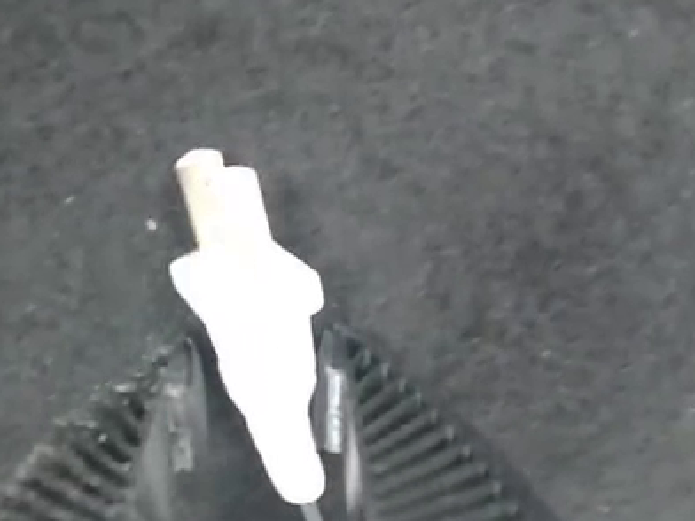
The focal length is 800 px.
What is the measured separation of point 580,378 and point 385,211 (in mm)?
47

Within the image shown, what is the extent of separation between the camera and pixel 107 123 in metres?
0.106

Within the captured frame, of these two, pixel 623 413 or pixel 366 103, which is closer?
pixel 366 103

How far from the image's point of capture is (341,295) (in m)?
0.123

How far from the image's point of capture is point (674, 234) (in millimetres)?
135

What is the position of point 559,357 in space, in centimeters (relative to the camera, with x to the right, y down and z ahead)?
(3.5, 1.6, 13.8)

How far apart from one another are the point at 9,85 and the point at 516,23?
0.228 ft

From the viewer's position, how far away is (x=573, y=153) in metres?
0.125

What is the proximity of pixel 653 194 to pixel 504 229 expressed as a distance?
2.5 cm

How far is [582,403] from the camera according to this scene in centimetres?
14.2

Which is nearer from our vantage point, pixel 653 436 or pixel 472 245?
pixel 472 245

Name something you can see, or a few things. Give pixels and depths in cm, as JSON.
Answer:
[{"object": "black felt-like table", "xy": [566, 57], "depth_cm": 11.9}]

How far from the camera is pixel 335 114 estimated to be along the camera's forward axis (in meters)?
0.114

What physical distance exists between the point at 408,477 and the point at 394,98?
2.05 inches

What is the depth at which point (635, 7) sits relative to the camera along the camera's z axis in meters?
0.120

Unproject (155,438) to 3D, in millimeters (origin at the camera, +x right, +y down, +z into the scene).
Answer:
(-25, 24, 105)

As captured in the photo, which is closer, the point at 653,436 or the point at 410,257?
the point at 410,257

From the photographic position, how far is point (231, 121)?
0.110 m
